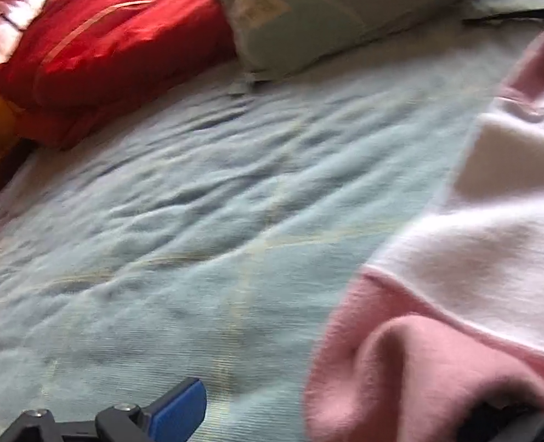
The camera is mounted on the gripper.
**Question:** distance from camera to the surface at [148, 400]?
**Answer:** Around 8.0 inches.

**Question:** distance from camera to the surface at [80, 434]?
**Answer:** Around 3.4 inches.

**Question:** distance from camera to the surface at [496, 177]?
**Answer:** Around 7.7 inches.

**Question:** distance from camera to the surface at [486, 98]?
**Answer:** Around 11.1 inches.

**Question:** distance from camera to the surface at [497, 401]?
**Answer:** Around 3.5 inches.

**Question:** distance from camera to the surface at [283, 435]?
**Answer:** Around 6.1 inches.

